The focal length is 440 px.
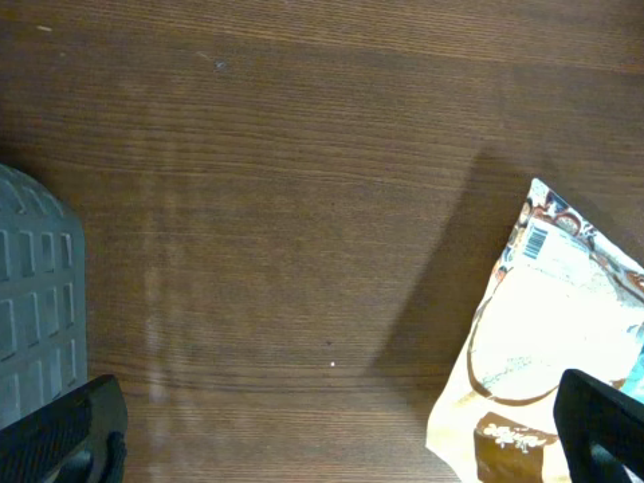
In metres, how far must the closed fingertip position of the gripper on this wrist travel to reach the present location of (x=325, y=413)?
0.261

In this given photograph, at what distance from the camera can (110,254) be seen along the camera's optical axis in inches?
13.02

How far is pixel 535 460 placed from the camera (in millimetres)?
325

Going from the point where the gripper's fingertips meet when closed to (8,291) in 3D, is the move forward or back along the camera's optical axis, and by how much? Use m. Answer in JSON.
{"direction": "forward", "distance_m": 0.133}

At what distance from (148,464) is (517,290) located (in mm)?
306

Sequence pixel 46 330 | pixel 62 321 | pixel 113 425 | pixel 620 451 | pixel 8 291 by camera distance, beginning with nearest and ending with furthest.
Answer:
pixel 620 451 → pixel 113 425 → pixel 8 291 → pixel 46 330 → pixel 62 321

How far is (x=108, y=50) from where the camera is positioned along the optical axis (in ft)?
1.078

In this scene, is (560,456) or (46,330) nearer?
(46,330)

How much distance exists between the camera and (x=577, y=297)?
1.001 feet

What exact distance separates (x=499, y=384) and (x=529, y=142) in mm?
188

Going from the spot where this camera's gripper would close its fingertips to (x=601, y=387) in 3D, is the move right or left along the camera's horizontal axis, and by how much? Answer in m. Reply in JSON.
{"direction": "right", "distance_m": 0.050}

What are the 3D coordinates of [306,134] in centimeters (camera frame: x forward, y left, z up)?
(33.3, 1.1, 8.1)

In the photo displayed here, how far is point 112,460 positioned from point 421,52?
33.3cm

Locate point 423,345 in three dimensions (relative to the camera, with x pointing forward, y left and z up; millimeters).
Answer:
(338, -80, -82)

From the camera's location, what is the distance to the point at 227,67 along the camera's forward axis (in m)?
0.331

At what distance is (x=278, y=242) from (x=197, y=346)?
3.92 inches

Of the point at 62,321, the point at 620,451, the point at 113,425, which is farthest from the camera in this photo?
the point at 62,321

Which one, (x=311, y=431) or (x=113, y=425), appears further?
(x=311, y=431)

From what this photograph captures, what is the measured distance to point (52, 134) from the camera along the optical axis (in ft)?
1.077

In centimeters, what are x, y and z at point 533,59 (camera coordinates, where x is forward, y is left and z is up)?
(33.7, -16.9, 14.5)

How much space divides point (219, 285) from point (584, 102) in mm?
323

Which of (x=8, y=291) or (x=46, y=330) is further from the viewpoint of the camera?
(x=46, y=330)

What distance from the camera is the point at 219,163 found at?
13.06 inches

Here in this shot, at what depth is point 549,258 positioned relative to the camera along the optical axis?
314 millimetres

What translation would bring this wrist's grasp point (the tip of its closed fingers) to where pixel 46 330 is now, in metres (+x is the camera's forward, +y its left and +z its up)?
(0.171, 0.168, -0.019)

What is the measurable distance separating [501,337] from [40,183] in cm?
35.5

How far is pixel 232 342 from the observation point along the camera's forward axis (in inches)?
13.15
